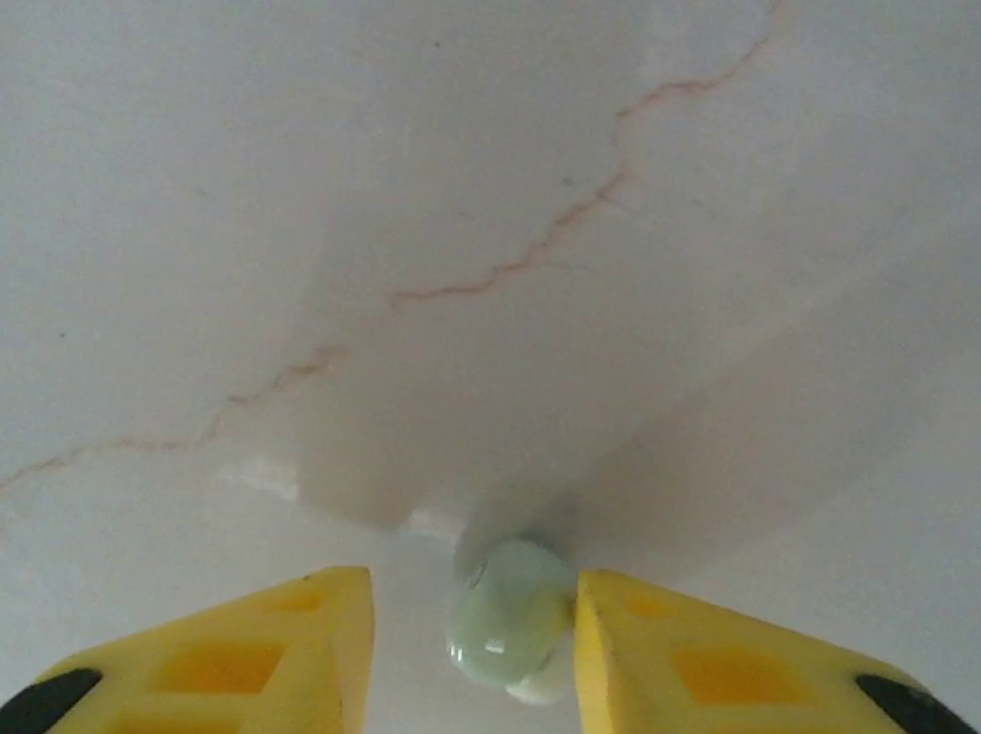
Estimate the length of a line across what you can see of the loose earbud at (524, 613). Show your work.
Real size ≈ 2.0 cm
Edges: (495, 685), (550, 550)
Apparent size = √((550 − 495)² + (685 − 550)²) = 146 px
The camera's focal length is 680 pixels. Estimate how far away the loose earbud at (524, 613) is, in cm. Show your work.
Distance = focal length × real size / apparent size = 680 × 2.0 / 146 = 9.3 cm
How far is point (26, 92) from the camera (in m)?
0.080
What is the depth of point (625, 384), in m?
0.091
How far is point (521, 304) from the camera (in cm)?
8.7
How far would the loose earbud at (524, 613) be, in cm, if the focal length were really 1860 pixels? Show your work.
Distance = focal length × real size / apparent size = 1860 × 2.0 / 146 = 25.5 cm
